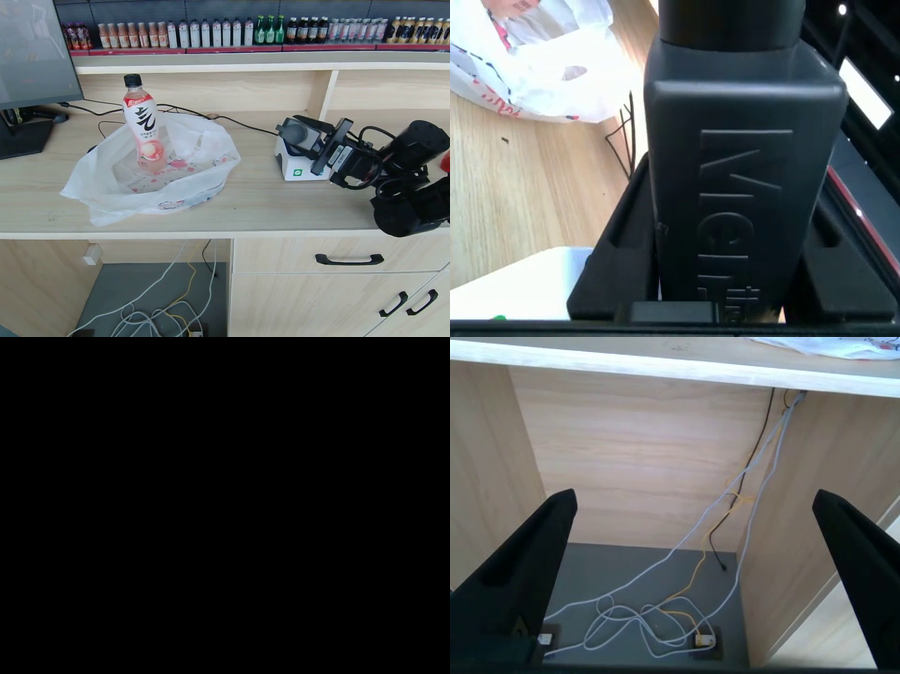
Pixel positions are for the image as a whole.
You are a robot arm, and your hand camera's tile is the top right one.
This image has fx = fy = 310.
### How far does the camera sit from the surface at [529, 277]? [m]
0.119 metres

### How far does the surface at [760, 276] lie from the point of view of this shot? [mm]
76 millimetres

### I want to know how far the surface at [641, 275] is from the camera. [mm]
71 millimetres

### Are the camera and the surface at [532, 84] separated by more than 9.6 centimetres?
yes

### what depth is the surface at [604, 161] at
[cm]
41.3 centimetres

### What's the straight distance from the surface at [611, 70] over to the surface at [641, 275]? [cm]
25.9 centimetres

